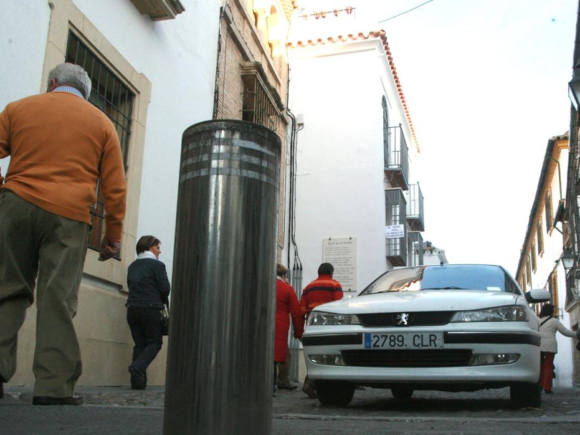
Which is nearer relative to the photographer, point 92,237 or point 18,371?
point 18,371

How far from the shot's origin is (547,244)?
91.1ft

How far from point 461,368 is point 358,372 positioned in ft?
2.41

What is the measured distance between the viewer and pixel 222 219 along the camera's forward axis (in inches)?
83.1

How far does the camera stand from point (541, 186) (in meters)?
28.0

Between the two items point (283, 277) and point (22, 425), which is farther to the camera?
point (283, 277)

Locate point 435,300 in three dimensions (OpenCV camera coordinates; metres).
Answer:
(1.07, 0.61, 4.97)

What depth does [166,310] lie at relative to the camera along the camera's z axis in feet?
22.9

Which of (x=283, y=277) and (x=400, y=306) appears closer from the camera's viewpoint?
(x=400, y=306)

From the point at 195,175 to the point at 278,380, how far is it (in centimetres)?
640

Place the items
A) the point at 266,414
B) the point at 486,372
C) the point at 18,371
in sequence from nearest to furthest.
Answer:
the point at 266,414
the point at 486,372
the point at 18,371

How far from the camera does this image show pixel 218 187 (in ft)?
7.03

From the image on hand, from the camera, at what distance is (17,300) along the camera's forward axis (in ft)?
11.3

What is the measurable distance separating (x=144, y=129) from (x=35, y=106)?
15.1 ft

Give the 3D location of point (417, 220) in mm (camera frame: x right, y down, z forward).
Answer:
(4349, 96, 23110)

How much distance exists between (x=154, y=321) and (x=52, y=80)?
3.21 metres

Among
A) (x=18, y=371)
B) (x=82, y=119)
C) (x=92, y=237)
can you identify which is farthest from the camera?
(x=92, y=237)

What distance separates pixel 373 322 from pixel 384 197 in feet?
46.6

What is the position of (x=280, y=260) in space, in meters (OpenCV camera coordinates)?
(-0.19, 0.91, 14.26)

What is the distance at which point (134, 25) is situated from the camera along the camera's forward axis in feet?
26.5

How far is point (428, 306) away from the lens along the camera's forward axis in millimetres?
4867

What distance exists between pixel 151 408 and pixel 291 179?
38.6 feet

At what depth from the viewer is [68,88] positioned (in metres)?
3.80
